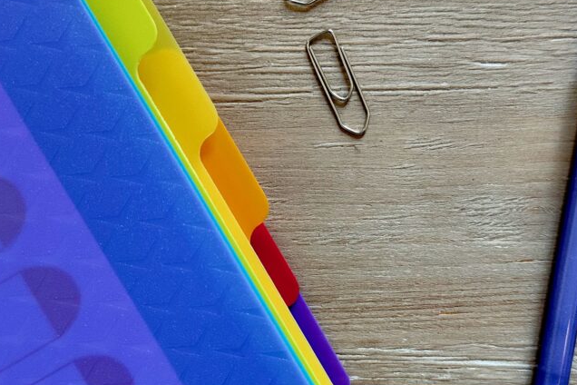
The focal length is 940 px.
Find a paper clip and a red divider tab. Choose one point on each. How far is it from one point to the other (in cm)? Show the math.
Paper clip: at (333, 93), depth: about 23.4 cm
Red divider tab: at (275, 264), depth: about 22.7 cm
Difference in the image plane: about 4.5 cm
Depth difference = 23.4 - 22.7 = 0.7 cm
Straight-line distance = sqrt(difference in the image plane^2 + depth difference^2) = sqrt(4.5^2 + 0.7^2) = 4.6 cm
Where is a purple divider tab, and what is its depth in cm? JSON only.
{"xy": [321, 346], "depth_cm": 22.8}
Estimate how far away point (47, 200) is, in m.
0.205
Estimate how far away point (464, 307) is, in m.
0.233
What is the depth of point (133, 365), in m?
0.205
